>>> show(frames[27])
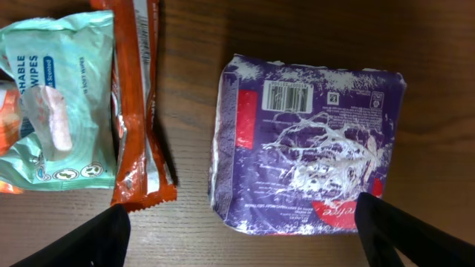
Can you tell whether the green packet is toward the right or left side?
left
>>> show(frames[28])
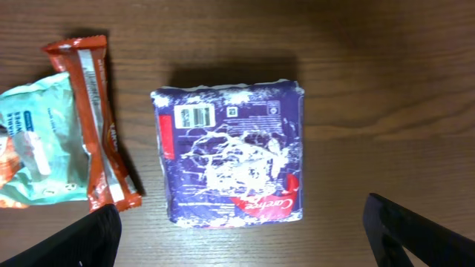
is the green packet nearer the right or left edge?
left
